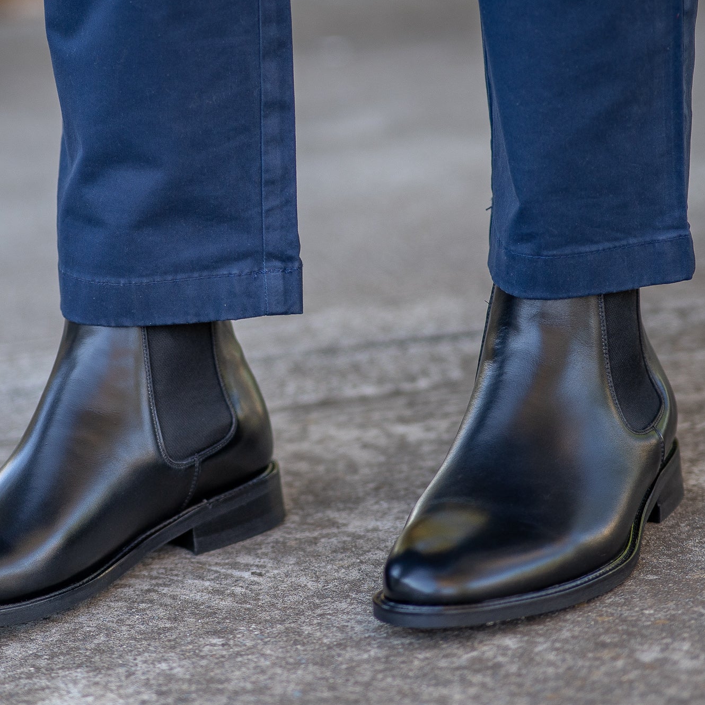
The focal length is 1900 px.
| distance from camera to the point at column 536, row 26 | 107.7 centimeters |
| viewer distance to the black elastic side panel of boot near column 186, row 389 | 119.0 centimeters |
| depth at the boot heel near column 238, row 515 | 122.1 centimeters |
